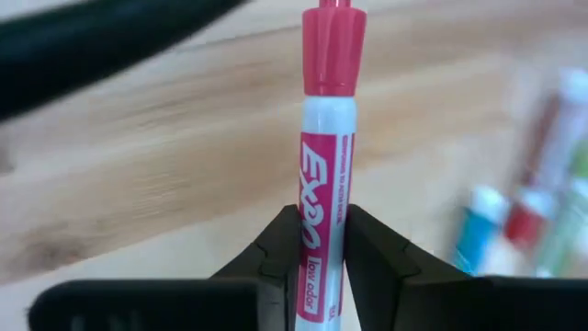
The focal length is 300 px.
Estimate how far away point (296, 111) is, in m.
0.148
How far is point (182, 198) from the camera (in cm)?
13.9
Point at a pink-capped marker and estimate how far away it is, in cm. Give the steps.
Position in the image: (326, 138)
Edges: (300, 164), (351, 166)
Size in pixels = sqrt((351 - 300)^2 + (166 - 164)^2) = 51 px
True size ≈ 1.5 cm
Depth = focal length * true size / size in pixels = 300 * 1.5 / 51 = 8.8 cm
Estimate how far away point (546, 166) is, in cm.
19.8
